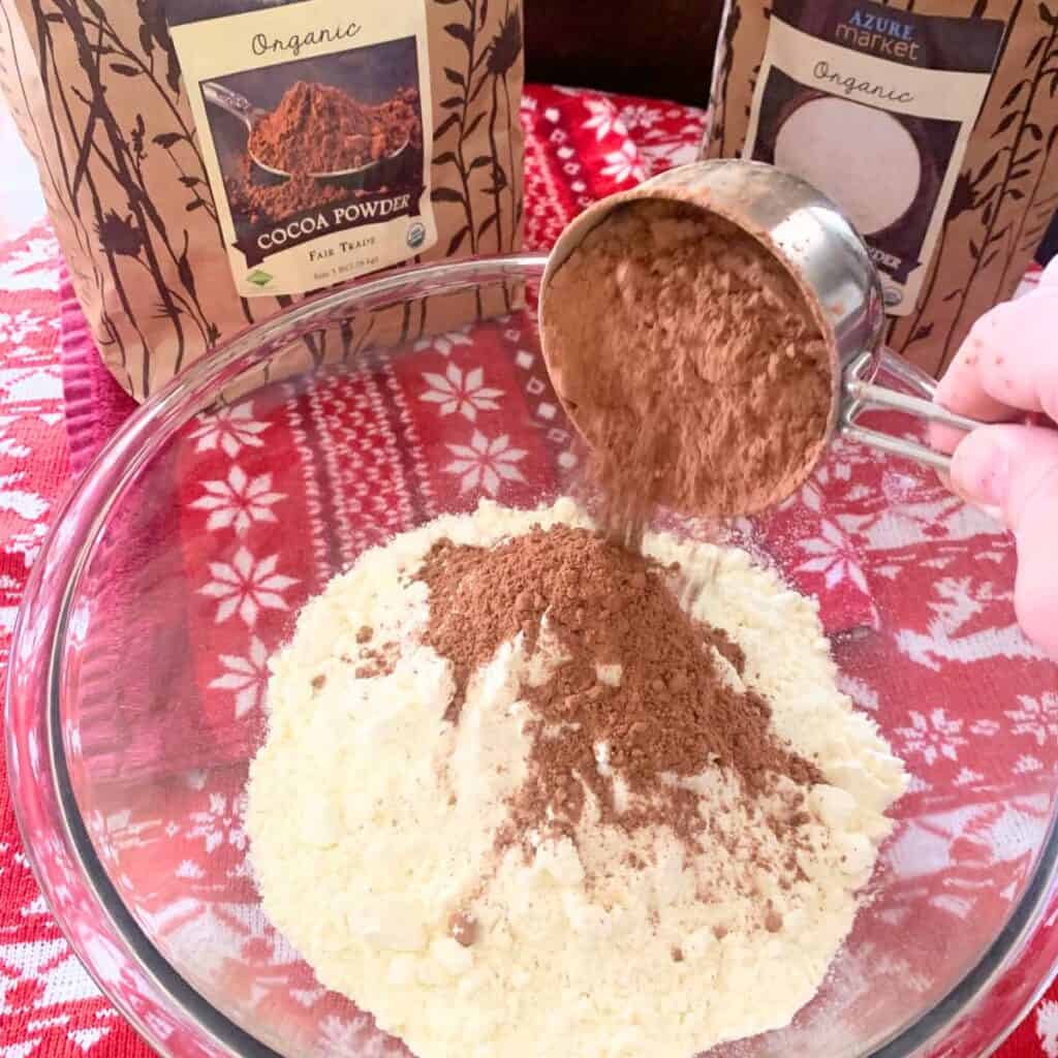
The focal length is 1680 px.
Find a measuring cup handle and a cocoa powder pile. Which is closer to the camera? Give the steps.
Measuring cup handle: pixel (896, 399), depth ≈ 37.4 cm
Cocoa powder pile: pixel (585, 696), depth ≈ 43.0 cm
Compare the depths: 37.4 < 43.0
Closer to the camera: measuring cup handle
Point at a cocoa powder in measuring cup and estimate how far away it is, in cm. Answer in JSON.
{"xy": [687, 364], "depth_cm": 41.3}
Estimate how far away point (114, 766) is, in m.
0.440
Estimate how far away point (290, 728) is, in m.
0.461
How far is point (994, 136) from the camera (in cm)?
45.6
